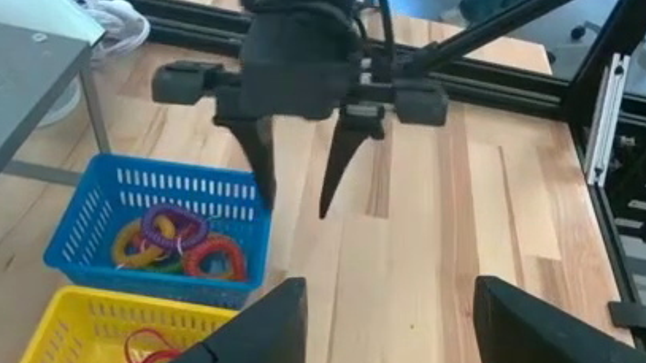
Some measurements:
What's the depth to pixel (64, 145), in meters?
0.519 meters
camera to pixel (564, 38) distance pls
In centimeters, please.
252.9 centimeters
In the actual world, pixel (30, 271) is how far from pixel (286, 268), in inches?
8.1 inches
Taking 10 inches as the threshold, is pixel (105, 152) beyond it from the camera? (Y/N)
Y
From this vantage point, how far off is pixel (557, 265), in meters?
0.495 meters
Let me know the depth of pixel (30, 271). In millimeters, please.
420 millimeters
